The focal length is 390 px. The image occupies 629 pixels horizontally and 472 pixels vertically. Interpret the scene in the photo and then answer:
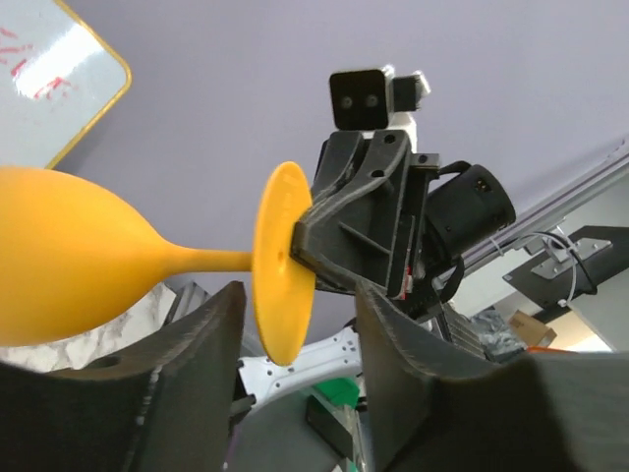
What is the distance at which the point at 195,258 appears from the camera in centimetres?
14.1

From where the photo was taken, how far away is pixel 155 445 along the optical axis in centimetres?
6.6

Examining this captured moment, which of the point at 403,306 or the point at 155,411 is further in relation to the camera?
the point at 403,306

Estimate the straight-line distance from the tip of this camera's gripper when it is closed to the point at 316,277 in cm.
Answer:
4.1

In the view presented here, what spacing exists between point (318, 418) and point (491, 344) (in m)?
1.98

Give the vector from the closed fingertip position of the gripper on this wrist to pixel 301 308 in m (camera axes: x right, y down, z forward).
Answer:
(0.000, 0.009, 0.008)

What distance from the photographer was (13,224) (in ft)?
0.40

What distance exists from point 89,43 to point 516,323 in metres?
2.94

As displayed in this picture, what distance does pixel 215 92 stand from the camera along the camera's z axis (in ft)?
1.94

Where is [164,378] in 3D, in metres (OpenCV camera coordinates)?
(-0.027, 0.025, 0.069)

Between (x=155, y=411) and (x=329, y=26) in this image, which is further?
(x=329, y=26)

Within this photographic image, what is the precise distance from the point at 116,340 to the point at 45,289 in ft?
1.55

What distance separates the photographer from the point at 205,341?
3.68 inches

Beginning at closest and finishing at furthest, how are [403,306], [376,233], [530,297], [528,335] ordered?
[376,233]
[403,306]
[530,297]
[528,335]

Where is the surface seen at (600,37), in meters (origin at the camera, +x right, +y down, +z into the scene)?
(0.422, -0.302, 0.568)

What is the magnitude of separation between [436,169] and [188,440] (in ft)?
0.65

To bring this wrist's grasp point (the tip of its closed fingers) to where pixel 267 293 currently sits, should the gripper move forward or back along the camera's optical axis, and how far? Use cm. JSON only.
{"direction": "back", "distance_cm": 2.7}

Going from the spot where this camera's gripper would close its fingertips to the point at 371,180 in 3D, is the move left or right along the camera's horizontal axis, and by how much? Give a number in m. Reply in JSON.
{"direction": "right", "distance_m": 0.035}

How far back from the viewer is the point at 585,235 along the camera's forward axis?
753 mm

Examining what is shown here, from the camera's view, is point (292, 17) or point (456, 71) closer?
point (292, 17)

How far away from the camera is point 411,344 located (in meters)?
0.09

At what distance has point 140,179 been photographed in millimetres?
653

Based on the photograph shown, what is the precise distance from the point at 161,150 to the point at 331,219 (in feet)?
1.79

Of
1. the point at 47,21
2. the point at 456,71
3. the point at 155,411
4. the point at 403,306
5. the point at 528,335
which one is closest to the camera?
the point at 155,411

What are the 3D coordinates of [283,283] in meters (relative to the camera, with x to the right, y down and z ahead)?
(-0.012, 0.015, 0.139)

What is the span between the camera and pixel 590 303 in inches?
102.99

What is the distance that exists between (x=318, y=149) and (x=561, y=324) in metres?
2.79
